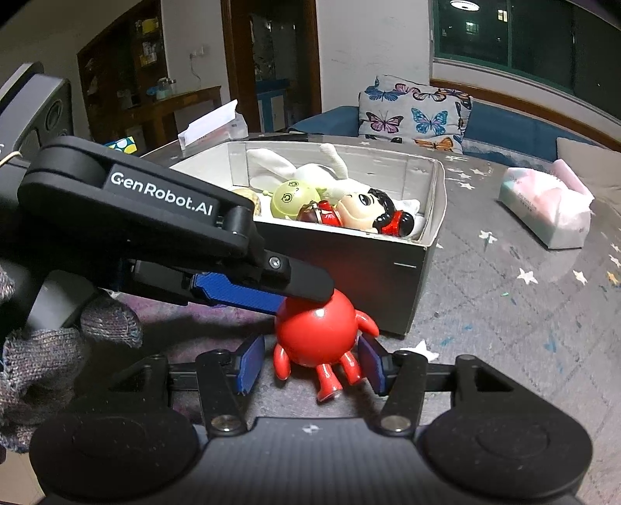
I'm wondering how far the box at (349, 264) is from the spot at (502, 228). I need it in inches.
roughly 9.4 in
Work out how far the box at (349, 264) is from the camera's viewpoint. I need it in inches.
roughly 6.5 in
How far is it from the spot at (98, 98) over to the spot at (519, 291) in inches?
roughly 189.1 in
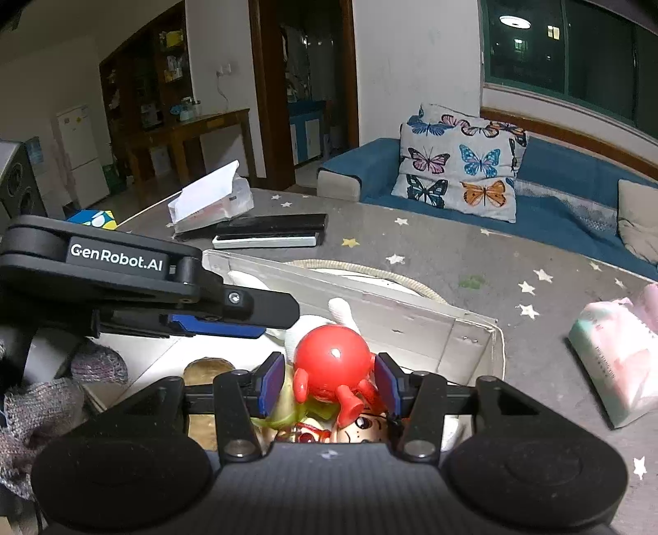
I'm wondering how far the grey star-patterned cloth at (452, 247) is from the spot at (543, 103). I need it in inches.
roughly 81.8 in
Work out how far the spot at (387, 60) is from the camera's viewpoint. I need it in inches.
roughly 58.5 in
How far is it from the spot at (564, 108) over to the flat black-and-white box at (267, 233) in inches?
roughly 90.2 in
